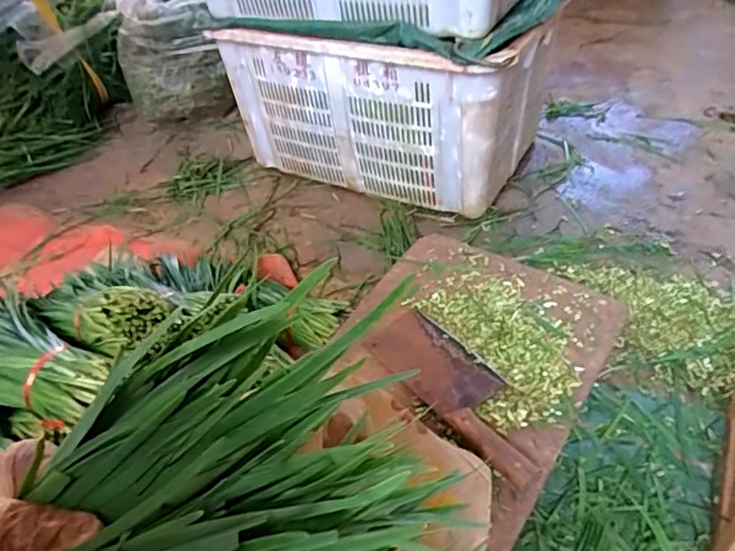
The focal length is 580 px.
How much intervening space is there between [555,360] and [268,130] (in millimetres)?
873

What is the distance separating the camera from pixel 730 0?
6.811 feet

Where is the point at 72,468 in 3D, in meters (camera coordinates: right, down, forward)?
(-0.137, 0.089, 0.269)

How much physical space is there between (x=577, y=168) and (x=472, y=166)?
35.9cm

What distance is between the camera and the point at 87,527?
26.3cm

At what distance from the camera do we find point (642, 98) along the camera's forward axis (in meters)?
1.615

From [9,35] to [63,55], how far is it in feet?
0.439

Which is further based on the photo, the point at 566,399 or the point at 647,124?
the point at 647,124

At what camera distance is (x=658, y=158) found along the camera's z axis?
136.8cm

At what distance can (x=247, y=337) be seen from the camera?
0.912 ft

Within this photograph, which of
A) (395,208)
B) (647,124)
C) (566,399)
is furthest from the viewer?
(647,124)

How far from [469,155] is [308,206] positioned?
1.324 ft

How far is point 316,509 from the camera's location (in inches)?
9.20

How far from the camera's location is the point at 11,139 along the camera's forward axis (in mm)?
1566

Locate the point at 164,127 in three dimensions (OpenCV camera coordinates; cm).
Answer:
(-57.5, -42.0, 164.3)

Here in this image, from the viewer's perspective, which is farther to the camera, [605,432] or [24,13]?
[24,13]

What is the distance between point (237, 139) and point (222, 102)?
136 mm

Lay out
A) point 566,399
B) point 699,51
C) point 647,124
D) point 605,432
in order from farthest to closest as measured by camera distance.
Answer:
point 699,51 → point 647,124 → point 605,432 → point 566,399

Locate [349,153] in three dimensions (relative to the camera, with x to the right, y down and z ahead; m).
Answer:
(-0.039, -0.265, 1.255)

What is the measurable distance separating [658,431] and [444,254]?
40.3 centimetres

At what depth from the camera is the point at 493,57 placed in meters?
0.957

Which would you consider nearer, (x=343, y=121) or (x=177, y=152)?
(x=343, y=121)

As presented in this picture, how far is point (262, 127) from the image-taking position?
1347 mm
